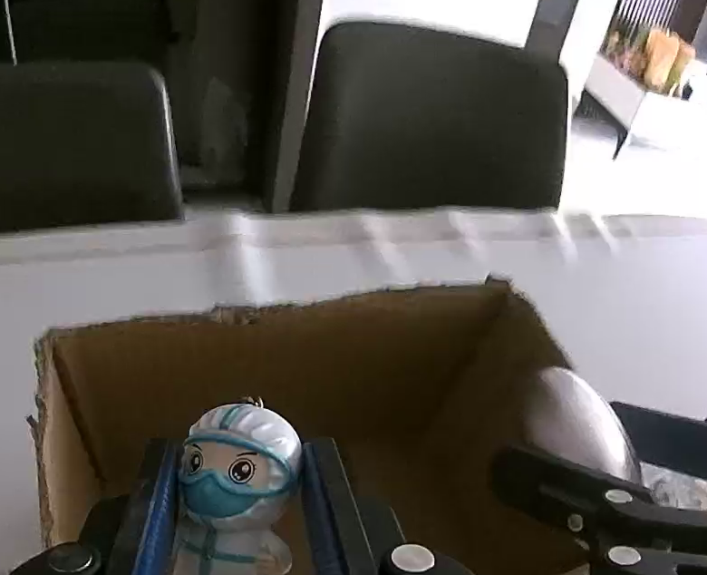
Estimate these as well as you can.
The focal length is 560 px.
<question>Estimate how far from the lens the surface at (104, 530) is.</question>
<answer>Depth: 8.0 centimetres.</answer>
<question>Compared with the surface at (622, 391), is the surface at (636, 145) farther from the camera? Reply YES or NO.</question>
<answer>YES</answer>
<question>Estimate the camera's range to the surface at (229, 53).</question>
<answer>Roughly 142.7 centimetres from the viewpoint.</answer>
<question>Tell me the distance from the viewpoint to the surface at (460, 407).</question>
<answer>Approximately 34.4 centimetres.</answer>
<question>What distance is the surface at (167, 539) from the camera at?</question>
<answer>It's roughly 8.6 centimetres from the lens.</answer>
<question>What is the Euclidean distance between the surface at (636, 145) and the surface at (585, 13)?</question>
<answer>Roughly 73.1 centimetres.</answer>
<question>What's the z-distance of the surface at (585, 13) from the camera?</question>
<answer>Maybe 249.1 centimetres.</answer>
